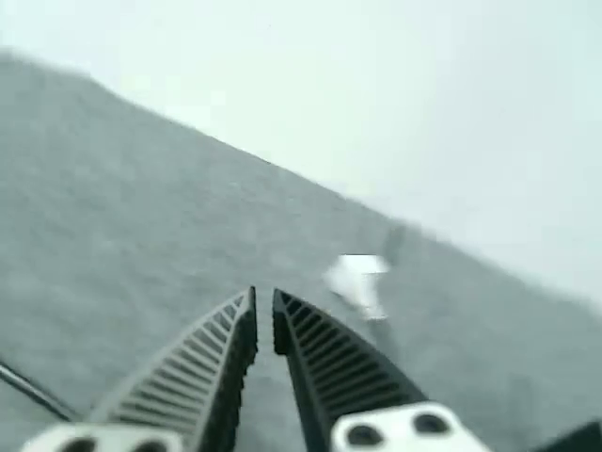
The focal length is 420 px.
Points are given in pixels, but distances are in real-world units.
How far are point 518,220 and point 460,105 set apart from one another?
0.169 metres

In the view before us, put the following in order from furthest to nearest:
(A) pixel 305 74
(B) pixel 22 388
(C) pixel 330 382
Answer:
1. (A) pixel 305 74
2. (B) pixel 22 388
3. (C) pixel 330 382

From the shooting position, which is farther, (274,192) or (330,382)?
(274,192)

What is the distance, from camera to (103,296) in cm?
24.4

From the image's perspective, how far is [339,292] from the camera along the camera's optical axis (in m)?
0.353

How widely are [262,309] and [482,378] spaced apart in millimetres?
230

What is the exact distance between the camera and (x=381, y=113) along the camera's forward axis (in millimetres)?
436

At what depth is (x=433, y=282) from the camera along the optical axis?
47.4 centimetres

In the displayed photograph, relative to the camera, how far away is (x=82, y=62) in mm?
411

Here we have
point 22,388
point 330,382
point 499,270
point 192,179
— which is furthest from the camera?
point 499,270

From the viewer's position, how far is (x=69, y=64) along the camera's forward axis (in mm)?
402

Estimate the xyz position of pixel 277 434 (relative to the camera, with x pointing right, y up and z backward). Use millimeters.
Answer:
(-12, -117, -241)

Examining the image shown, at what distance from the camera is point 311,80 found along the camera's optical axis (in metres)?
0.420

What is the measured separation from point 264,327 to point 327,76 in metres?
0.255

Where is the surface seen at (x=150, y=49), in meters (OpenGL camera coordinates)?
(-0.143, 0.171, -0.407)

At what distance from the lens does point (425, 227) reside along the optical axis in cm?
52.0

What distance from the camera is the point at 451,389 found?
0.358 meters

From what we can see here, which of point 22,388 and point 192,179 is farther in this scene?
point 192,179

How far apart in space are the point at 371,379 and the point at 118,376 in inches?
6.85

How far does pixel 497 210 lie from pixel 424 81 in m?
0.184

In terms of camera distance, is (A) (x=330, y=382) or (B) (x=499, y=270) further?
(B) (x=499, y=270)

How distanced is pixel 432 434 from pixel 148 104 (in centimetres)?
42.5

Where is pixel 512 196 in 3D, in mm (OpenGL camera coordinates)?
(243, 37, -486)
